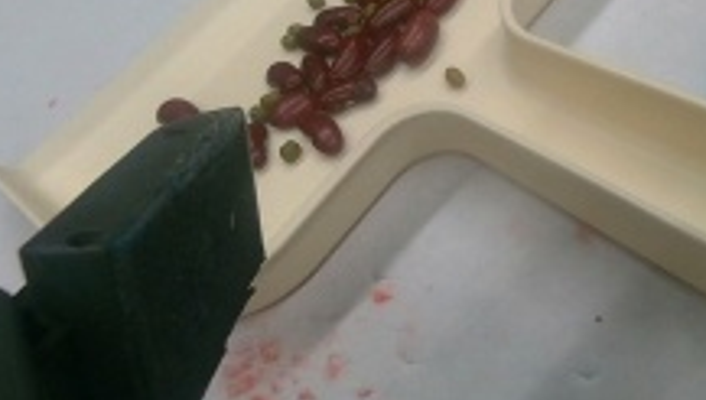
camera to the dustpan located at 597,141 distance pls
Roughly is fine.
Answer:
The photo places the dustpan located at 597,141 at a depth of 0.15 m.
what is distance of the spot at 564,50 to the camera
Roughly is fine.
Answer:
In camera coordinates, the spot at 564,50 has a depth of 0.16 m.
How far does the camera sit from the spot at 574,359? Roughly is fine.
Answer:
The distance from the camera to the spot at 574,359 is 0.13 m.
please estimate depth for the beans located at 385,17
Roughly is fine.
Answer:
In this image, the depth of the beans located at 385,17 is roughly 0.19 m.
